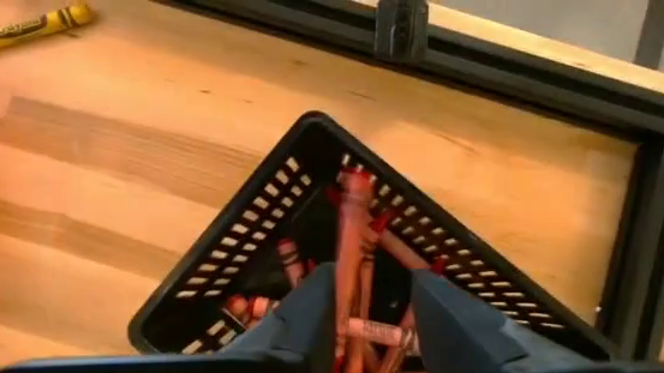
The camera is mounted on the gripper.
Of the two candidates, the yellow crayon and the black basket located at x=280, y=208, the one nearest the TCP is the black basket.
